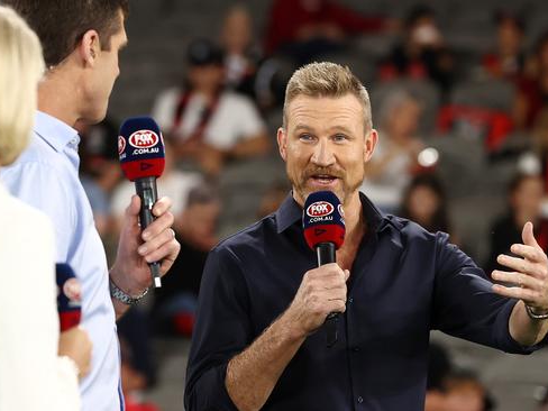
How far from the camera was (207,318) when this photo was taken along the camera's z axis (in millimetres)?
5400

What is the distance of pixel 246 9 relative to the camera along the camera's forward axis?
17620 mm

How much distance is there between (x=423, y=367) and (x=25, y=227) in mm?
1992

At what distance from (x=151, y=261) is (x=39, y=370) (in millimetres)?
1585

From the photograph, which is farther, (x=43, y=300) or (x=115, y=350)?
(x=115, y=350)

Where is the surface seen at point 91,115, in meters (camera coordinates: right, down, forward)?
(-0.43, -0.21, 5.00)

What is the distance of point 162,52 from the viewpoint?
56.2 feet

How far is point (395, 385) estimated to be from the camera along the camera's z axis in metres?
5.38

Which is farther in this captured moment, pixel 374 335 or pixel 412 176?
pixel 412 176

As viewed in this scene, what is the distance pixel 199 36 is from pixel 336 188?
1197 centimetres

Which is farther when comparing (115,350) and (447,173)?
(447,173)

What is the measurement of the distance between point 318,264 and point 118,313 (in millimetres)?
647

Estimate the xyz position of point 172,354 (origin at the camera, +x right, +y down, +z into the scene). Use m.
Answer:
(-0.59, 0.86, 12.37)

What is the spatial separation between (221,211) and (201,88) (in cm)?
122

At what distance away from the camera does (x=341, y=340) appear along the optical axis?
5.38 metres

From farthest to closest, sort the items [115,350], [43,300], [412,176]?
[412,176] > [115,350] > [43,300]

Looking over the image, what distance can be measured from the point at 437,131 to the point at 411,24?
4.02 feet

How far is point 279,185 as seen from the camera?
12.8 meters

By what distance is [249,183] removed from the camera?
1410cm

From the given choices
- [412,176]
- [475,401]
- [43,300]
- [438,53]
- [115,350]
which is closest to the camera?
[43,300]

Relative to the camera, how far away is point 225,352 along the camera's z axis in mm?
5341

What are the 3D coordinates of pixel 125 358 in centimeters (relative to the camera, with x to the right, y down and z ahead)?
(-81, 84, 1173)

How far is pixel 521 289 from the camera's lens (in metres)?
5.02
